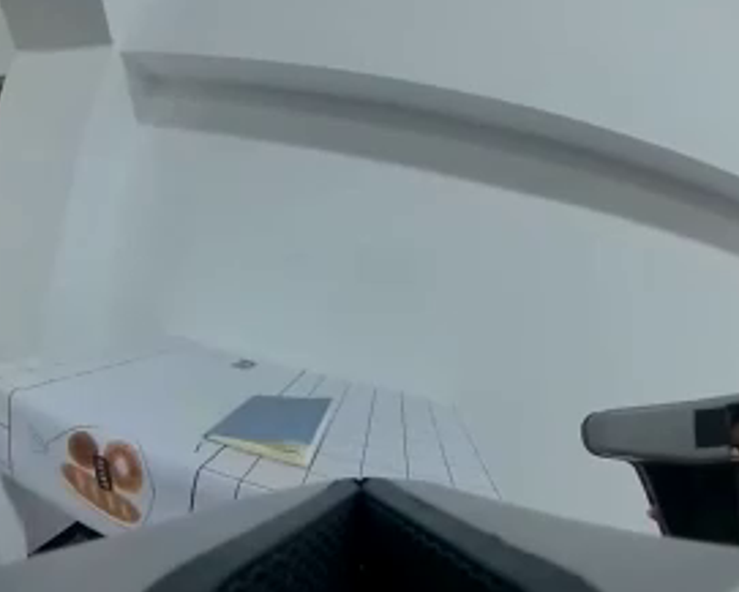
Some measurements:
**What's the depth of the spot at pixel (432, 315) in this frame in millimeters?**
1021

**Which one is closer to the lens, the spot at pixel (260, 429) or the spot at pixel (718, 175), in this image?**
spot at pixel (260, 429)

**Find which of the spot at pixel (181, 342) and the notebook lies farther from the camera. Write 'None' for anything that's not in the picture.**
spot at pixel (181, 342)

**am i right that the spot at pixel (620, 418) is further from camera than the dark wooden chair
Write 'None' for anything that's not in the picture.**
None

